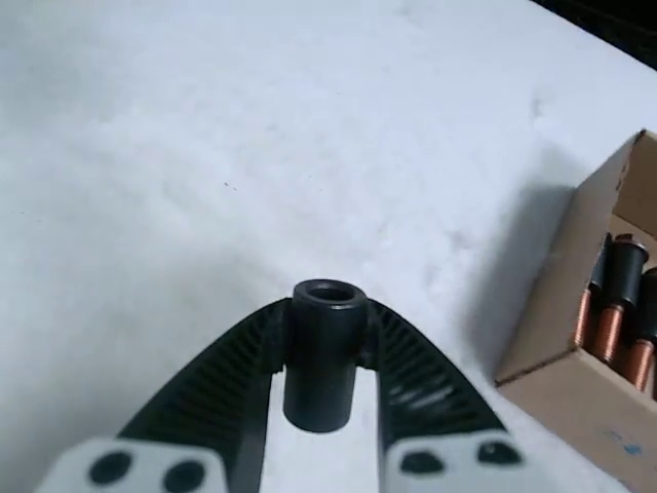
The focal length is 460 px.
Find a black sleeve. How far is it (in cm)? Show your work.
Pixel: (323, 354)
Edge pixels: (318, 432), (333, 280)
Size in pixels = sqrt((333 - 318)**2 + (432 - 280)**2) = 153 px
Real size ~ 4.2 cm
Distance from the camera = focal length * real size / size in pixels = 460 * 4.2 / 153 = 12.6 cm
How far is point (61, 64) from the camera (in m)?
0.235
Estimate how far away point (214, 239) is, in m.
0.205
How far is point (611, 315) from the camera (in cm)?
21.5
